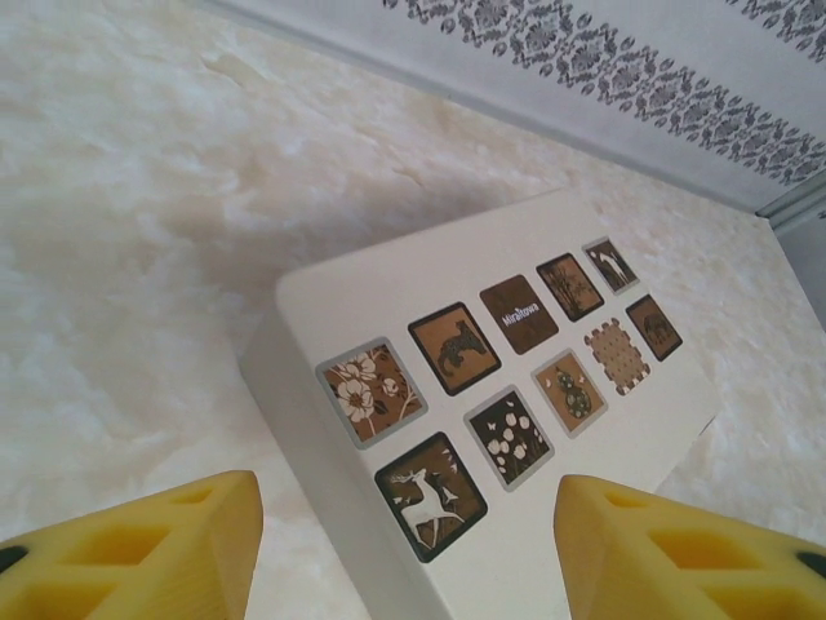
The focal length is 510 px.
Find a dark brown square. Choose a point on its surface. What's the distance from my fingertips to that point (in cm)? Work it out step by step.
Where the fingertips would meet: pixel (408, 499), depth ~ 9.4 cm
Dark brown square: pixel (431, 494), depth ~ 20.4 cm
Ahead = object depth - fingertip depth = 20.4 - 9.4 = 11.0 cm
Right of the fingertips ~ 1.0 cm
Down from the fingertips ~ 3.8 cm
Distance = sqrt(ahead**2 + right**2 + down**2) = sqrt(11.0**2 + 1.0**2 + 3.8**2) = 11.7 cm
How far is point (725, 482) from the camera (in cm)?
42.2
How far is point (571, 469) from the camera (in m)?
0.242
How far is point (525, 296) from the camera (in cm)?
28.2
